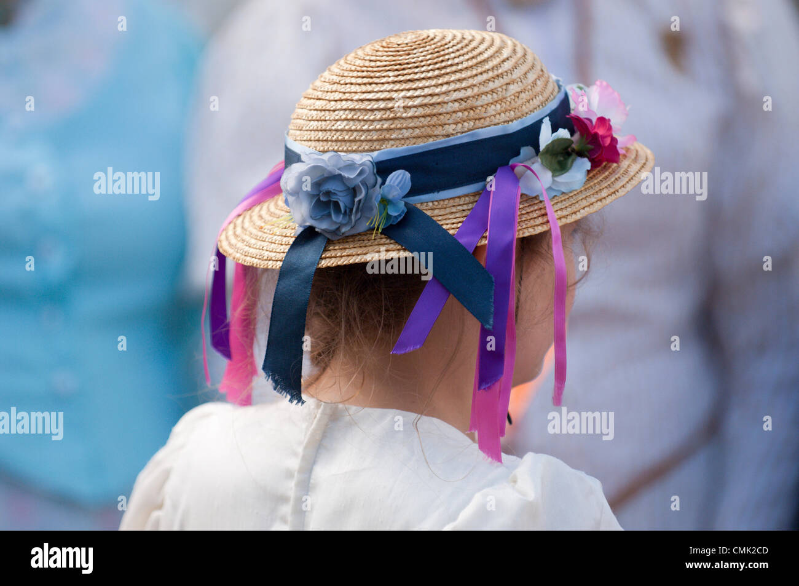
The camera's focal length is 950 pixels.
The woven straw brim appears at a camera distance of 24.3 in.
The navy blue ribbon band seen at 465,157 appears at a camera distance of 23.8 in.
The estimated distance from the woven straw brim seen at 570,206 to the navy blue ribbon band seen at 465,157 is 3.1 in.
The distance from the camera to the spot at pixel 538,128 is 24.7 in.
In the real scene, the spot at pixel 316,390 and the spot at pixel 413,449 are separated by 3.6 in, point to point.
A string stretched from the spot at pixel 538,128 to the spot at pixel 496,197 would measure 2.6 in.
